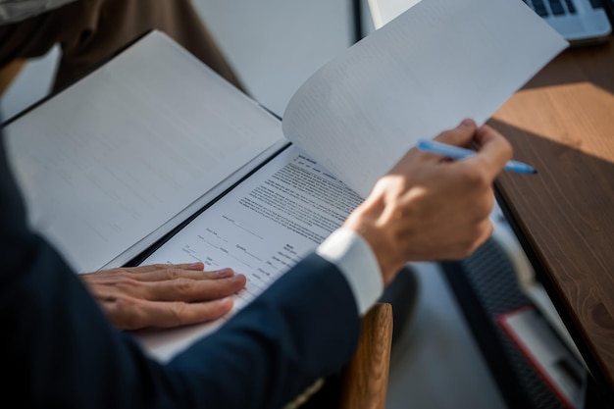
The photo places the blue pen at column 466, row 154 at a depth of 40 in.
